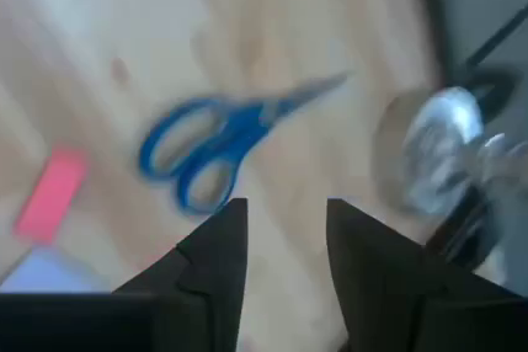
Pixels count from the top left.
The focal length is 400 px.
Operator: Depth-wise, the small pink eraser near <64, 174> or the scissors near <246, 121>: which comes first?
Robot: small pink eraser
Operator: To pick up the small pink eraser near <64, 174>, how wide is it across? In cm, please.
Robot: 2.0
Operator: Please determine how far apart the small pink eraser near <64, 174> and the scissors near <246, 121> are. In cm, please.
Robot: 12.1
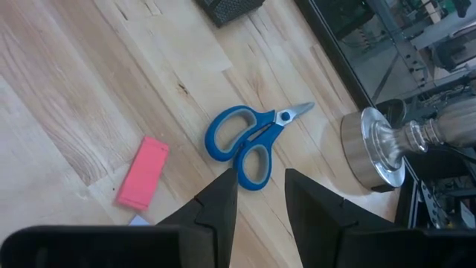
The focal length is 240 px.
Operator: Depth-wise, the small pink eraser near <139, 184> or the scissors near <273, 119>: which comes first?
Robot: small pink eraser
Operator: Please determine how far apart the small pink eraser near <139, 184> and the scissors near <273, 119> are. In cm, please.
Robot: 15.1
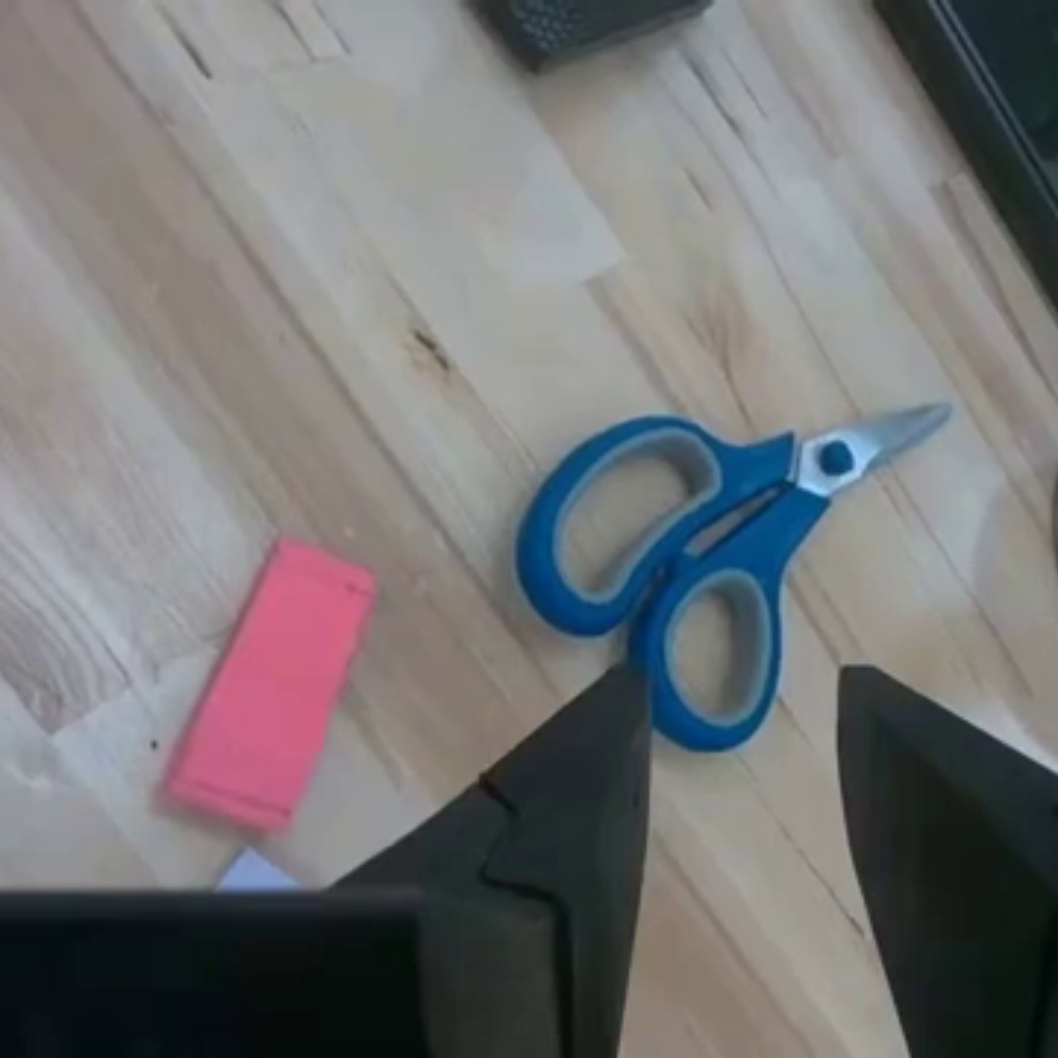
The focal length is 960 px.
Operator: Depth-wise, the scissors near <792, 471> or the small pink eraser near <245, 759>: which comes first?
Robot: small pink eraser
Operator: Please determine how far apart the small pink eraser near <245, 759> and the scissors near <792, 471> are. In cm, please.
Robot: 15.6
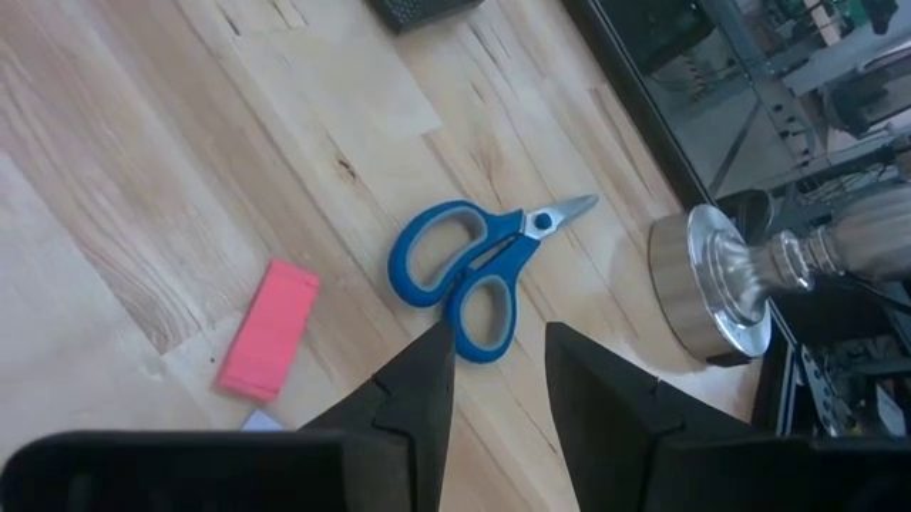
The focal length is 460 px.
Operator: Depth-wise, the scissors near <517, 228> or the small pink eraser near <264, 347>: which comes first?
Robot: small pink eraser
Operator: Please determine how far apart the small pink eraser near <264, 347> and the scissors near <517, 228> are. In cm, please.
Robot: 14.6
